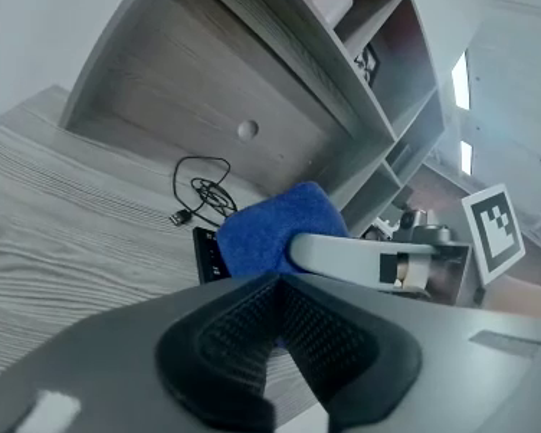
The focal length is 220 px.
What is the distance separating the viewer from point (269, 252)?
164 millimetres

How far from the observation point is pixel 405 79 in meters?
0.518

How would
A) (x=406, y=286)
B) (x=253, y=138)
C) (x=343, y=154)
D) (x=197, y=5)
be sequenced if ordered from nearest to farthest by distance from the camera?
(x=406, y=286) < (x=197, y=5) < (x=253, y=138) < (x=343, y=154)

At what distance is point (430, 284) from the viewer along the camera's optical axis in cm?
14.2

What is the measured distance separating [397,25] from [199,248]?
0.621 meters

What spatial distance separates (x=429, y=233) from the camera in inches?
6.08

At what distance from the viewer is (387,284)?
0.139 meters

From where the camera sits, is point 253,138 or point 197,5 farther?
point 253,138

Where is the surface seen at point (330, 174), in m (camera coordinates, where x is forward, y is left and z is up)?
(0.656, -0.188, 0.128)

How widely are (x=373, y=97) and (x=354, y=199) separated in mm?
522

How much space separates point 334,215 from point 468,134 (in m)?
4.474

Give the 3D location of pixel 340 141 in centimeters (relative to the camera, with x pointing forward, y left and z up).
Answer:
(62.0, -21.7, 22.6)

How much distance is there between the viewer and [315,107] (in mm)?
500

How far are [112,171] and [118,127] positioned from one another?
139 millimetres

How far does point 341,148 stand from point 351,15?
1.285ft

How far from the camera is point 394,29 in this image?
14.25 inches

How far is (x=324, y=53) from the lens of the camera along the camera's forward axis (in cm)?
33.2

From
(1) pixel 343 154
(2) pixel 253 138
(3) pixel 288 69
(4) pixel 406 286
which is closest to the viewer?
(4) pixel 406 286

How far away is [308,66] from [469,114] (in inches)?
148.60

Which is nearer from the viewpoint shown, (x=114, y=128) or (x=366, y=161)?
(x=114, y=128)

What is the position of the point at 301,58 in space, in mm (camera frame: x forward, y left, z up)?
(376, -65, 331)

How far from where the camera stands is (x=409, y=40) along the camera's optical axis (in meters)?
0.366
